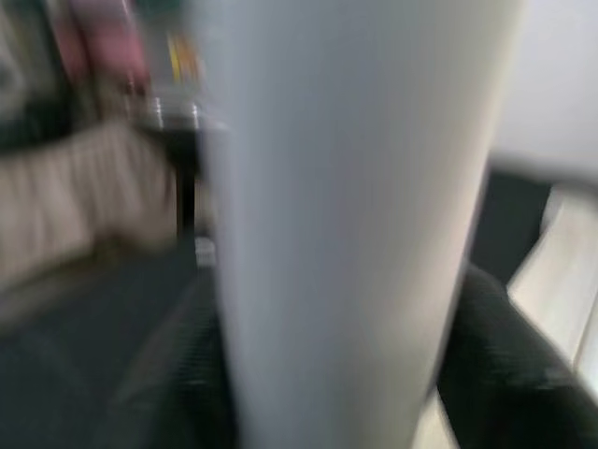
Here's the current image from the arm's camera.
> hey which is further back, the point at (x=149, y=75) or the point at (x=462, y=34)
the point at (x=149, y=75)
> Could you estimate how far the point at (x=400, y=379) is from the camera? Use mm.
61 millimeters
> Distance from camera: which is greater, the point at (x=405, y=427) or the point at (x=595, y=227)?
the point at (x=595, y=227)
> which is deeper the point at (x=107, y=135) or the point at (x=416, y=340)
the point at (x=107, y=135)
